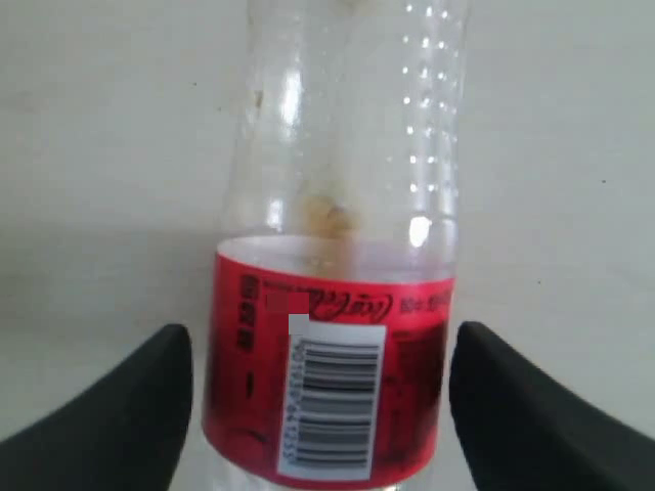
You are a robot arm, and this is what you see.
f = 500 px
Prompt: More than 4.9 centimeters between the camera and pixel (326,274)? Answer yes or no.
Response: Yes.

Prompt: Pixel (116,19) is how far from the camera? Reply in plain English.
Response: Pixel (116,19) sits about 14.9 centimeters away.

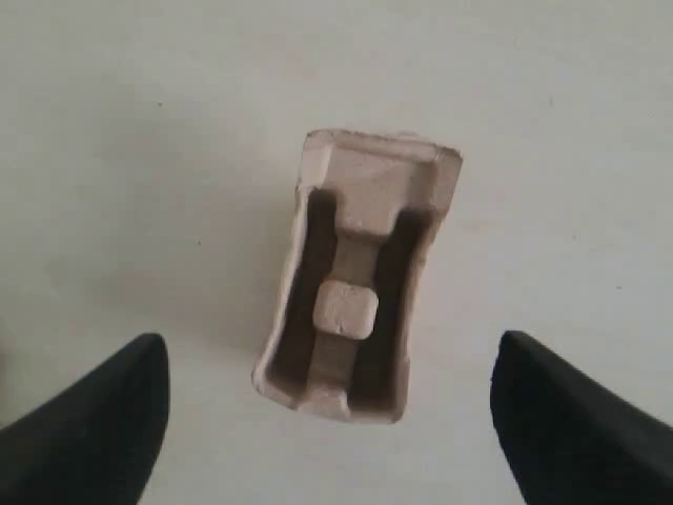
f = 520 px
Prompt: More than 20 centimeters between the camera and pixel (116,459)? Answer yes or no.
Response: No.

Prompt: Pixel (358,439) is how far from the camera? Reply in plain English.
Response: Pixel (358,439) sits about 25.4 centimeters away.

